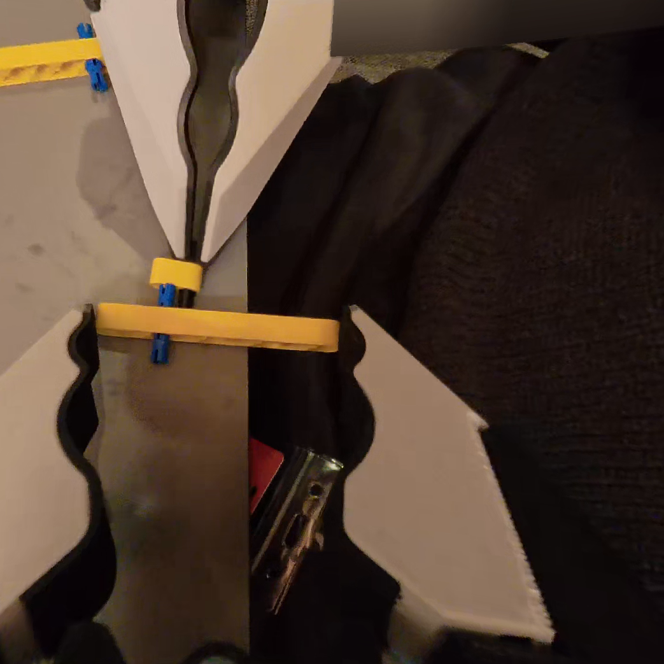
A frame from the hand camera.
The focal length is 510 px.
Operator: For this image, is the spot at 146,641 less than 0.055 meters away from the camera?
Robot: no
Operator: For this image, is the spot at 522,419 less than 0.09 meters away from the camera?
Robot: no
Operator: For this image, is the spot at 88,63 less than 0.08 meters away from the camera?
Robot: no
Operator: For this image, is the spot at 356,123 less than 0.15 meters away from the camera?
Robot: no
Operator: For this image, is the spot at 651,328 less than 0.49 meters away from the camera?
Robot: yes
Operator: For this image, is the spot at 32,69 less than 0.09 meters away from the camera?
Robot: no
